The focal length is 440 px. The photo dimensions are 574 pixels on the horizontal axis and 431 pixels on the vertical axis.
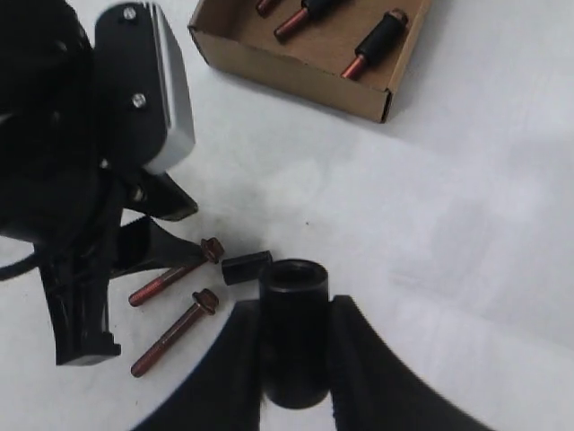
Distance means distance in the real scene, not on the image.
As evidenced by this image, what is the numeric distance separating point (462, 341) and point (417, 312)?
1.28 inches

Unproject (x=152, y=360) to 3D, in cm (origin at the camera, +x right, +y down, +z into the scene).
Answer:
(-9.1, 10.9, 29.4)

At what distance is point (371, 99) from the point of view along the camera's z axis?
300mm

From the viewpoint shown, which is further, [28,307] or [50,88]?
[28,307]

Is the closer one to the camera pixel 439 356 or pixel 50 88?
pixel 50 88

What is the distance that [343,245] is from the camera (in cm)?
30.9

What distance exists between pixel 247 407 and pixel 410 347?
23.6 cm

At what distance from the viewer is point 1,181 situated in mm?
144

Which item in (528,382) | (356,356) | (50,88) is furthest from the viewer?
(528,382)

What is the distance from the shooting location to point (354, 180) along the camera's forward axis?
31.8 centimetres

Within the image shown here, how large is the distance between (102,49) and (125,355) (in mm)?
216

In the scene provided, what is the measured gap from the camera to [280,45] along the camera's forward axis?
349 millimetres

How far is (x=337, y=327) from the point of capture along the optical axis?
9.7 cm

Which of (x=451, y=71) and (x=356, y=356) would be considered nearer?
(x=356, y=356)

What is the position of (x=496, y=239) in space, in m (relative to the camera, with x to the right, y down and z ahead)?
(0.140, 0.029, 0.301)

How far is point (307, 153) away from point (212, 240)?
0.094 meters

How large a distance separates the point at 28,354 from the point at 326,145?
0.257 metres

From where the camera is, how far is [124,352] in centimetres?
30.4

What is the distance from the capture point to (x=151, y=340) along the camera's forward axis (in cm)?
30.5

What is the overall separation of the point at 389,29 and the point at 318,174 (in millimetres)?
120

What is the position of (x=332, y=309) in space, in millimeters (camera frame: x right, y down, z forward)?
(10, 27, 107)

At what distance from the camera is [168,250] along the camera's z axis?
0.825ft

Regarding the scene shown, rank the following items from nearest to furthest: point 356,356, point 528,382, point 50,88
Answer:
point 356,356
point 50,88
point 528,382
